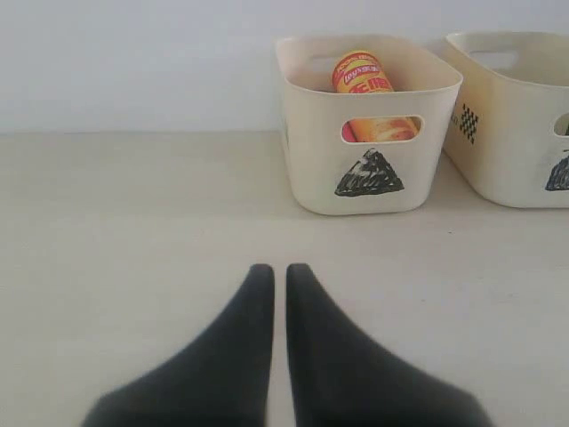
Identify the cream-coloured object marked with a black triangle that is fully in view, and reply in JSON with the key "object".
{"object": "bin"}
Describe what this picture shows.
Two cream bins with dark triangle markings stand at the back of a pale surface, one holding a red and yellow package, with the dark fingers of a gripper in the foreground.
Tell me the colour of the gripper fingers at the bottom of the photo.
Black or dark grey
Which is farther from the spot the photo was taken from, the point at (529,388) or the triangle bin at (311,170)?
The triangle bin at (311,170).
